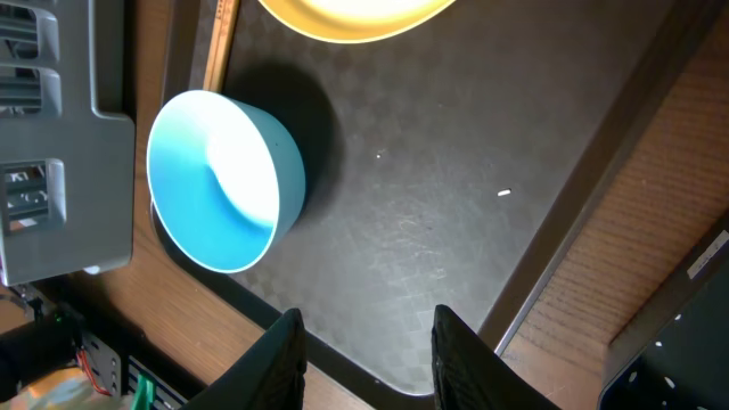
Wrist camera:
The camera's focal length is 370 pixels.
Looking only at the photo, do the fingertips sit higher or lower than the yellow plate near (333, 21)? Lower.
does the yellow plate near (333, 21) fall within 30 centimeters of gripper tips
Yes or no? Yes.
